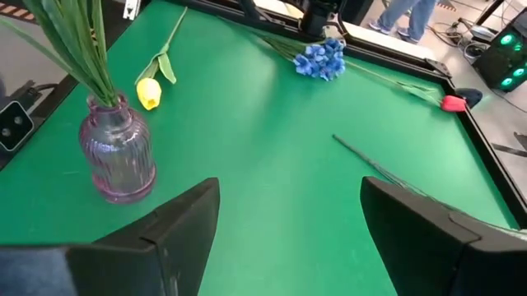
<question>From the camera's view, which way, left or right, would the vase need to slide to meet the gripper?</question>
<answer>right</answer>
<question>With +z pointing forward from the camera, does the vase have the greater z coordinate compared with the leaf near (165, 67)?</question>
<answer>no</answer>
